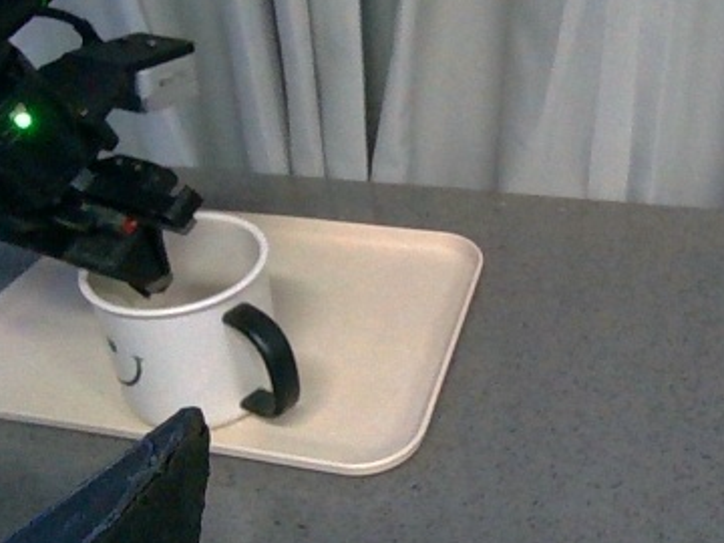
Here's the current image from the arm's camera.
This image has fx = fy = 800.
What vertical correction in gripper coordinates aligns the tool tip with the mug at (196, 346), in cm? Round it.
down: 16
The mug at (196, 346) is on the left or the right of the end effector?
left
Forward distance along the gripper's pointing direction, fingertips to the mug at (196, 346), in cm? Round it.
24
